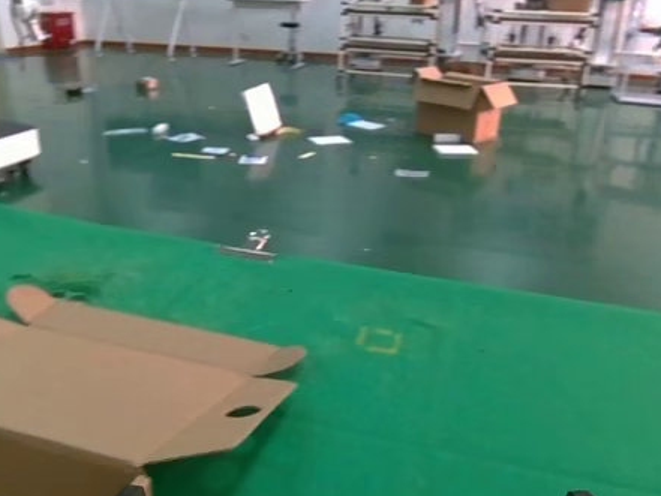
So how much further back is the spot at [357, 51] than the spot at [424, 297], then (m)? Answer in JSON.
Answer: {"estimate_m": 5.82}
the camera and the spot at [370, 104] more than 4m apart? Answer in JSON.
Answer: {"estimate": true}
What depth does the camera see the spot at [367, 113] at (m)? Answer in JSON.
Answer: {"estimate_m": 5.09}
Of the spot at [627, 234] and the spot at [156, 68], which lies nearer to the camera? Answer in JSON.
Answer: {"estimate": "spot at [627, 234]"}
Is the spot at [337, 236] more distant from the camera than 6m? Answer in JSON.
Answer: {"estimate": false}
